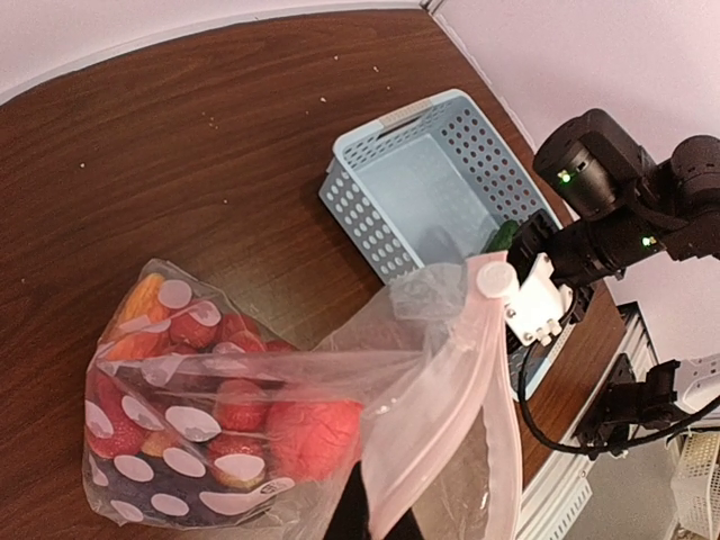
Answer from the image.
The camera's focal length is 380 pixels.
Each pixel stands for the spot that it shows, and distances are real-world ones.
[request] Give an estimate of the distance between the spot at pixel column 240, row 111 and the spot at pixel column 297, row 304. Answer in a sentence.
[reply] Between the spot at pixel column 240, row 111 and the spot at pixel column 297, row 304, the distance is 219 mm.
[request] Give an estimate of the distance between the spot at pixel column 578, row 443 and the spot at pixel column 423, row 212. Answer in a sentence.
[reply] Between the spot at pixel column 578, row 443 and the spot at pixel column 423, row 212, the distance is 401 mm.
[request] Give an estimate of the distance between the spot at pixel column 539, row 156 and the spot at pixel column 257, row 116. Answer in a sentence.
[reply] Between the spot at pixel column 539, row 156 and the spot at pixel column 257, row 116, the distance is 290 mm.
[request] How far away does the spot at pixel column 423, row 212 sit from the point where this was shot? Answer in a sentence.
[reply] From the lens, the spot at pixel column 423, row 212 is about 433 mm away.
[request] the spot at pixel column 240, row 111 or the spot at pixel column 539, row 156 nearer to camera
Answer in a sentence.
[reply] Checking the spot at pixel column 240, row 111 against the spot at pixel column 539, row 156, the one with less depth is the spot at pixel column 539, row 156.
